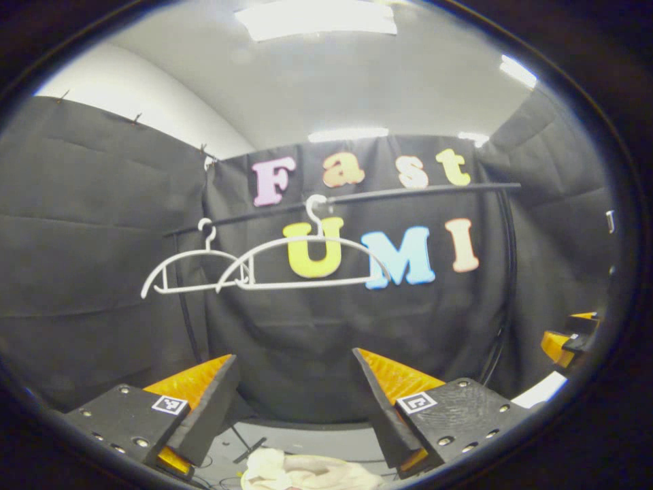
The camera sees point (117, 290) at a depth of 601 millimeters.
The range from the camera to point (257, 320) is 1061 millimeters.
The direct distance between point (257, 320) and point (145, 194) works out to 1027 millimeters.
